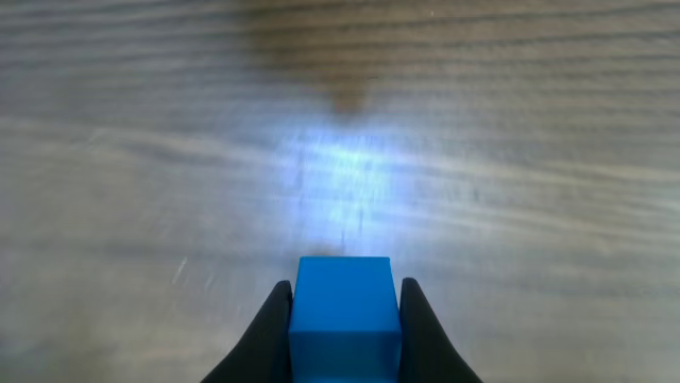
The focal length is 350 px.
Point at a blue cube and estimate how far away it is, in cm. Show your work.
Pixel: (345, 328)
Edge pixels: (291, 319), (398, 319)
Apparent span = 398 − 291 = 107 px
True span ≈ 2.4 cm
Depth = focal length × true span ÷ apparent span = 350 × 2.4 ÷ 107 = 7.9 cm
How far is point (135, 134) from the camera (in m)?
0.18
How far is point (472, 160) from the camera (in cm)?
18.8
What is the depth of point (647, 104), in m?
0.18
